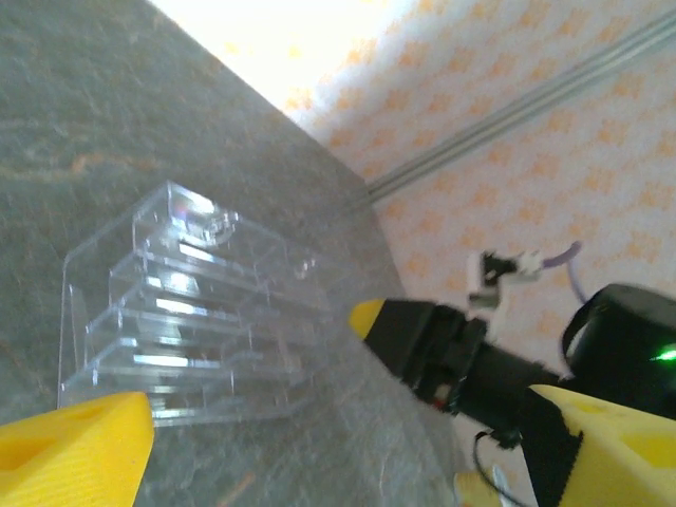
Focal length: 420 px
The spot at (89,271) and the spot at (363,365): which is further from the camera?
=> spot at (363,365)
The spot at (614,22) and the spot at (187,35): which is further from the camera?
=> spot at (614,22)
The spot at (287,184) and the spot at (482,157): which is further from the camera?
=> spot at (482,157)
